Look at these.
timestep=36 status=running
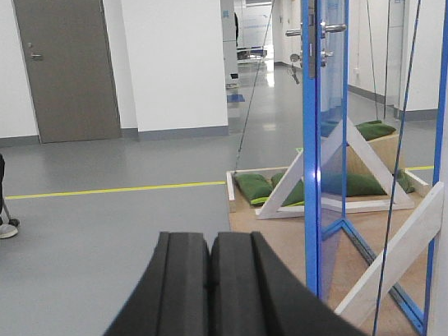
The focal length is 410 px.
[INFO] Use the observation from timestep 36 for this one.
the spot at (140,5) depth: 3.93 m
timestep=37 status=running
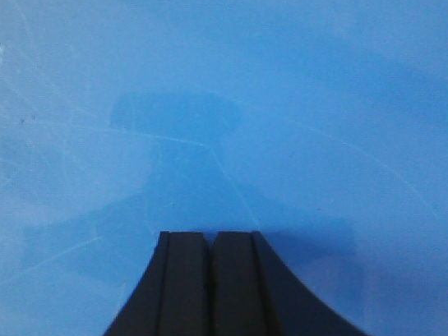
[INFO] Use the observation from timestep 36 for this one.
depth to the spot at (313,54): 1.16 m
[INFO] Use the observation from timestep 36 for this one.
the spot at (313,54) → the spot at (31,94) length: 4.06 m
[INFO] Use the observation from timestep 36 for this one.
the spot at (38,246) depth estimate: 2.22 m
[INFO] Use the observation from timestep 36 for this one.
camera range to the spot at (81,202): 2.79 m
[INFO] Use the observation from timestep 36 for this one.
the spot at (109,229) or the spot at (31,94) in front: The spot at (109,229)
